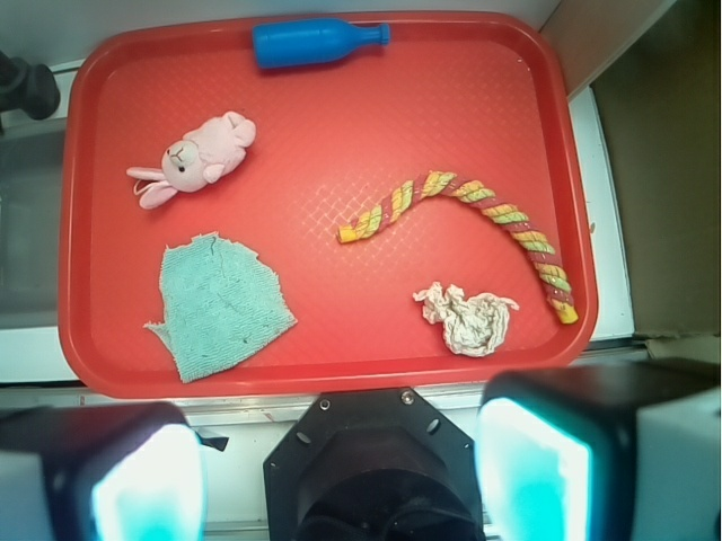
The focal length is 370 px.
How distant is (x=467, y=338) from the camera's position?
10.46 inches

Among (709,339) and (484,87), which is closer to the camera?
(709,339)

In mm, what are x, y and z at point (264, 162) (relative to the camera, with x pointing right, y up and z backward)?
(-61, 89, -290)

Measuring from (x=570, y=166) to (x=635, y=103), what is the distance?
0.074m

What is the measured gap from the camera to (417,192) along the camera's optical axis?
0.282 m

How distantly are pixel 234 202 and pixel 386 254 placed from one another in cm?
12.4

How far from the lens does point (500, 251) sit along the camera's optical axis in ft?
0.951

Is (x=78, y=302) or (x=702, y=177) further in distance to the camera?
(x=78, y=302)

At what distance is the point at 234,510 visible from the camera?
27.1cm

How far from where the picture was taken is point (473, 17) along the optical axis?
297 millimetres

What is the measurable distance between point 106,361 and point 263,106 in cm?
23.3

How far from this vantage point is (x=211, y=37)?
11.49 inches

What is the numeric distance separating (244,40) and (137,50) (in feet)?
0.301

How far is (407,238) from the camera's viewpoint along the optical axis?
0.289m

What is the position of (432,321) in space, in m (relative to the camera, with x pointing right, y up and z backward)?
(0.067, -0.034, -0.278)

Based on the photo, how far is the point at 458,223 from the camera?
0.291m

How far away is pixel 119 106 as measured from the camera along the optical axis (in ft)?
0.959

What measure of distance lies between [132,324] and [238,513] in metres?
0.164

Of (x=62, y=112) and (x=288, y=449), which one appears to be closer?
(x=288, y=449)

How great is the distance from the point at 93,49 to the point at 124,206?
15.5 cm

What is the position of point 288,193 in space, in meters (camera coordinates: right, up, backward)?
(-0.042, 0.064, -0.289)
